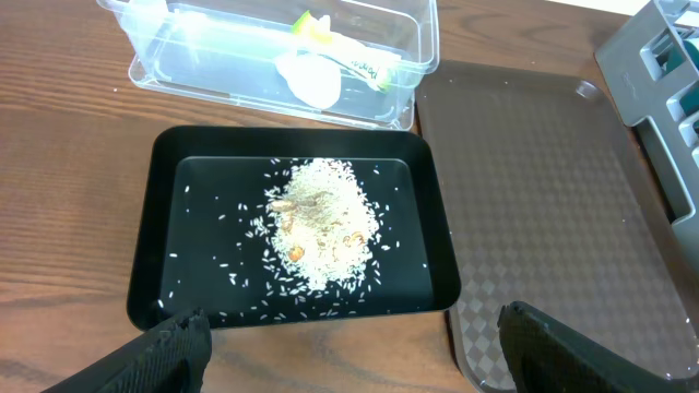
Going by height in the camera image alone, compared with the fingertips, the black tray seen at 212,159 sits higher.
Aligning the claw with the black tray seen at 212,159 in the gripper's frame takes 0.145 meters left and 0.055 meters down.
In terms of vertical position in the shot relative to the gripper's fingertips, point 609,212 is further up.
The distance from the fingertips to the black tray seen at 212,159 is 0.316 meters.
